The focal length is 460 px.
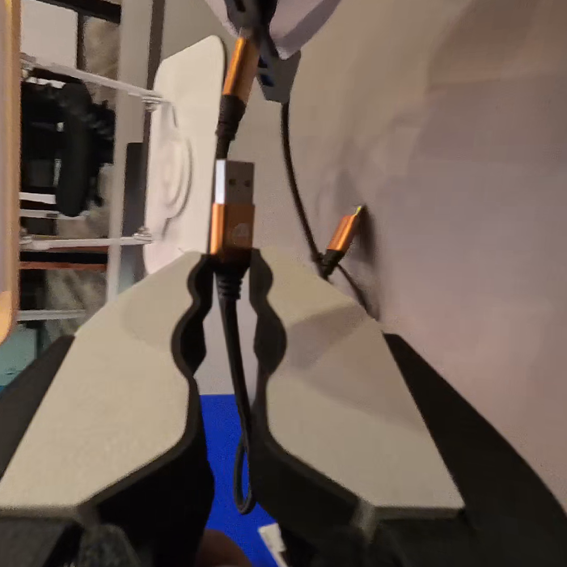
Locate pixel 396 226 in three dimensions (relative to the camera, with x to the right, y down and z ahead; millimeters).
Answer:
(51, -27, 226)

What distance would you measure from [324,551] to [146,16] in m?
0.60

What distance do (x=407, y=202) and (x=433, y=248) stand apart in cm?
2.6

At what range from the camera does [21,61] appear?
32.1cm

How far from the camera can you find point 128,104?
58.9 centimetres

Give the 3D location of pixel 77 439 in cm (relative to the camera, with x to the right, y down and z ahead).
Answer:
(-3.3, 2.5, 6.8)

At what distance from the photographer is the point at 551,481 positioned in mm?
171

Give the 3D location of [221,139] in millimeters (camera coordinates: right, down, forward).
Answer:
(-22, -48, 152)

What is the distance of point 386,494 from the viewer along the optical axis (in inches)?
2.60

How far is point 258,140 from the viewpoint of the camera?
0.33 m

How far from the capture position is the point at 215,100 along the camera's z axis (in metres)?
0.37

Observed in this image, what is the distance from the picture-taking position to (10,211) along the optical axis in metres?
0.33

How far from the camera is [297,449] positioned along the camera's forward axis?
0.07m

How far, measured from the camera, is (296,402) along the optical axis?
0.08 meters
